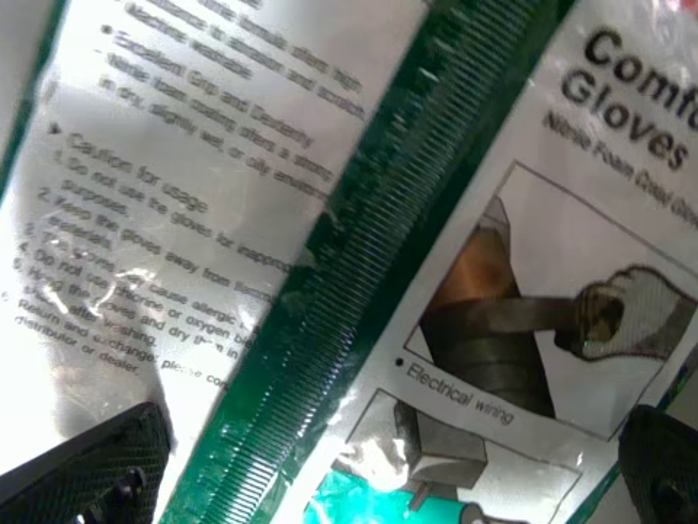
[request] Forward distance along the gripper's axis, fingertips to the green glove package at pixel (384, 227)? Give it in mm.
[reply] The green glove package at pixel (384, 227) is 13 mm ahead.
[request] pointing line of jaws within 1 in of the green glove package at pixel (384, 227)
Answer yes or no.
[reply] no
